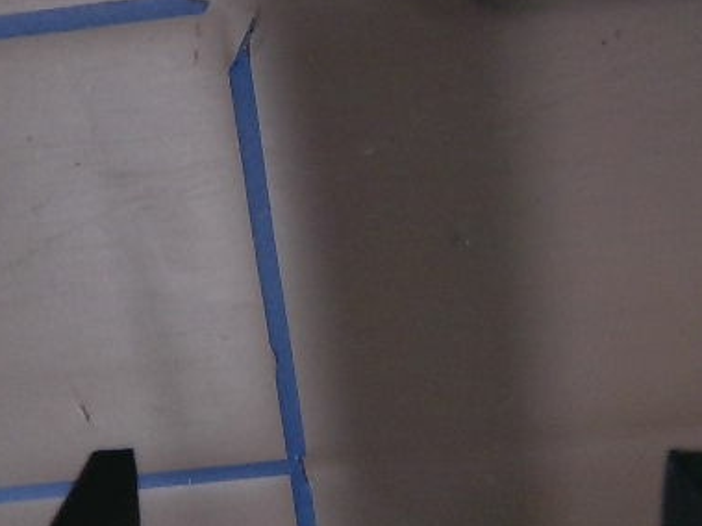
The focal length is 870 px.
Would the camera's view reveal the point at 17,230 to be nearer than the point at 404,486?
Yes

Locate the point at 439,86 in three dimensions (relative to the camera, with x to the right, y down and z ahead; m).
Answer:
(0.039, -0.077, 0.376)

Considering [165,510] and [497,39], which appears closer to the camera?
[497,39]

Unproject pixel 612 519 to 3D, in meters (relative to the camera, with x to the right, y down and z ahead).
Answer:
(0.141, 0.138, 0.486)

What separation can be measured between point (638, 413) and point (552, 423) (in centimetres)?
4.4

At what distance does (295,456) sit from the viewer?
459 millimetres

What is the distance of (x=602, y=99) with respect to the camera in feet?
1.25

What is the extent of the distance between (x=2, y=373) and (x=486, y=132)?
0.26m

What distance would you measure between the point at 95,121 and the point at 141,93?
2.5 centimetres

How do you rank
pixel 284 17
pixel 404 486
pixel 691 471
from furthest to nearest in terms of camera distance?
pixel 404 486, pixel 284 17, pixel 691 471

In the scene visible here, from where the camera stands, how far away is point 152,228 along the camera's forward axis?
0.40 m

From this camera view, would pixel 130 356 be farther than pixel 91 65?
Yes

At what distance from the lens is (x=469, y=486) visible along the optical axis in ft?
1.55

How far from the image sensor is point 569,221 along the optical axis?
16.02 inches

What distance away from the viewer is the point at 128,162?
1.259 ft

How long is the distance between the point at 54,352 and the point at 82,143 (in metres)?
0.11

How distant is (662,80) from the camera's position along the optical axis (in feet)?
1.24

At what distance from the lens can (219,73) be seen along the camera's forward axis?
0.37 m

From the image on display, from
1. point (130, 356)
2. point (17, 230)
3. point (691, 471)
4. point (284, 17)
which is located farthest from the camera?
point (130, 356)

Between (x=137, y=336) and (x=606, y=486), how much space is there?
25.8 centimetres

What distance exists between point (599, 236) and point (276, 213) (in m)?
0.15

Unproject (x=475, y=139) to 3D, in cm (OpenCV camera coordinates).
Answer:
(5.6, -5.5, 38.7)

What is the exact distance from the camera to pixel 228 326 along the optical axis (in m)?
0.42
